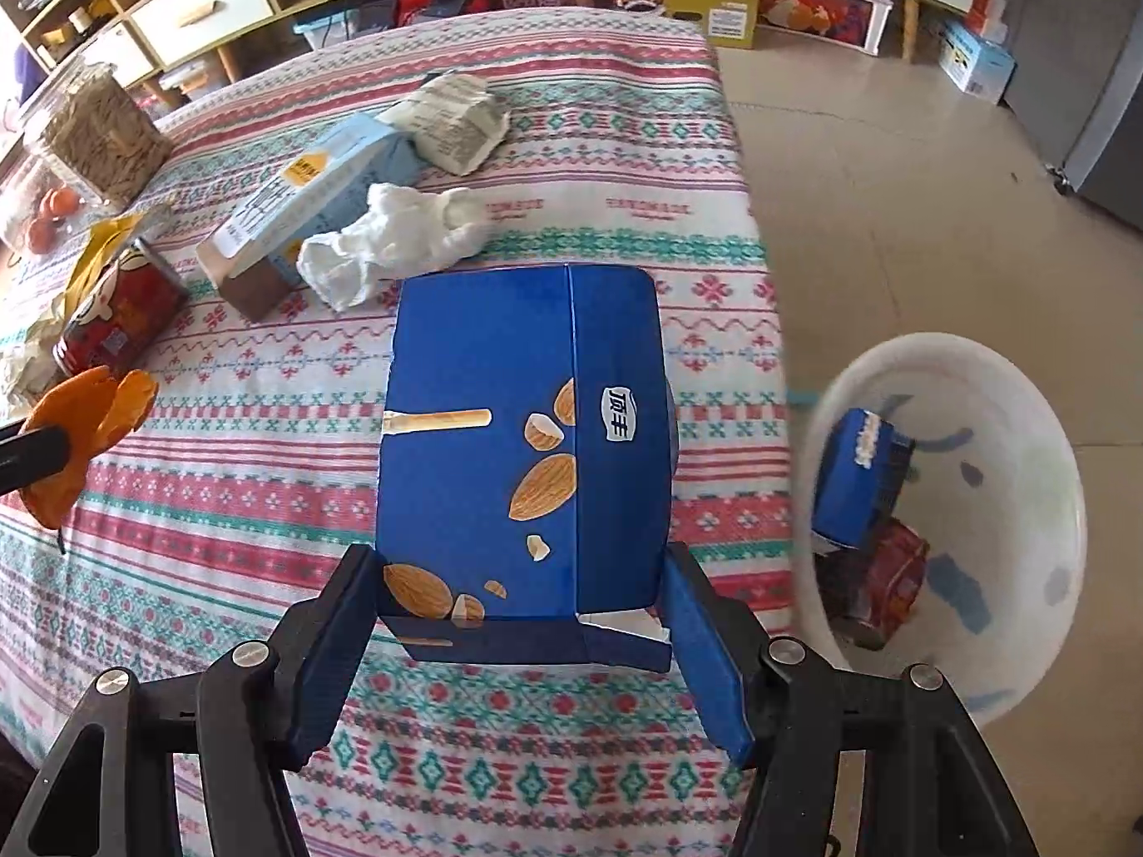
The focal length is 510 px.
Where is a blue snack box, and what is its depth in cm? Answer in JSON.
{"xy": [522, 490], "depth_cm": 10.9}
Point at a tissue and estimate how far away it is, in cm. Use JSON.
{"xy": [412, 231], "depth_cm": 19.9}
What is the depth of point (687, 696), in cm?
14.9
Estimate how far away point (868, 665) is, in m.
0.269
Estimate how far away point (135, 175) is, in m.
0.309
